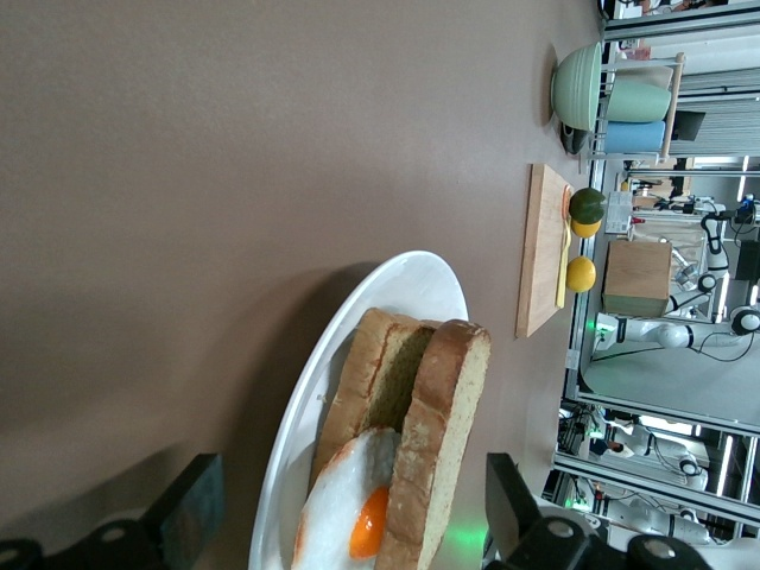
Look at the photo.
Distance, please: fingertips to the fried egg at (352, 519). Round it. 0.06 meters
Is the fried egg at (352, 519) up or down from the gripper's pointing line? down
